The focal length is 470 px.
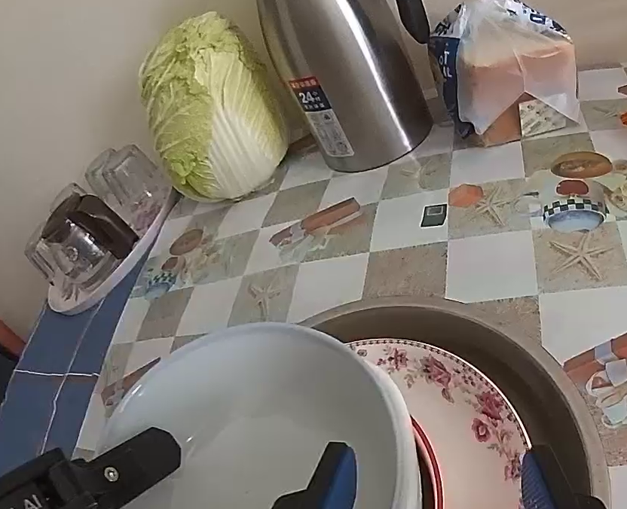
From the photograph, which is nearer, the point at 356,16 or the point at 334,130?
the point at 356,16

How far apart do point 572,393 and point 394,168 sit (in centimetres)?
31.8

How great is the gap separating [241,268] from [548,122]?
1.063 ft

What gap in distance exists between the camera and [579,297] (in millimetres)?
266

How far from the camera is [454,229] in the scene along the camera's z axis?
357 millimetres

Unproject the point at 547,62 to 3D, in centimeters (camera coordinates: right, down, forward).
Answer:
(18.3, -17.1, 33.1)

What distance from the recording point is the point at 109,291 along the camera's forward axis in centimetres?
58.0

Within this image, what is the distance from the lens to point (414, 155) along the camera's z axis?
1.498 feet

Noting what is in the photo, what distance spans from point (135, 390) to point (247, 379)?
0.05 metres

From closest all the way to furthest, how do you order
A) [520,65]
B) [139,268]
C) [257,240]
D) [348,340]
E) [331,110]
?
[348,340] < [520,65] < [331,110] < [257,240] < [139,268]

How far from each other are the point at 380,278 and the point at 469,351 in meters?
0.14

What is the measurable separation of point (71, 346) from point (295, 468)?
0.52 metres

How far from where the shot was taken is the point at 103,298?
1.899ft

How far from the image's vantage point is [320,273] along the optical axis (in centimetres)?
39.6

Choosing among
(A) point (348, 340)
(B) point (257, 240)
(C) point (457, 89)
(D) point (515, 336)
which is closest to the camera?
(D) point (515, 336)

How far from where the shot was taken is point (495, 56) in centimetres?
33.6

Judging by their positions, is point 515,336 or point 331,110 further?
point 331,110

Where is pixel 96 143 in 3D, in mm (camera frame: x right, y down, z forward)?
(-382, -199, 723)

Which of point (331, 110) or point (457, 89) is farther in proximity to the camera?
point (331, 110)

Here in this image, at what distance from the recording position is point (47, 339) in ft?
2.00

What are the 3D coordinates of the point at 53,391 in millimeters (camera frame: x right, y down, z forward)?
(-346, 152, 511)

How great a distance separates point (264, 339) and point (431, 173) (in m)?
0.30

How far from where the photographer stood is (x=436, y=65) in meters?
0.41
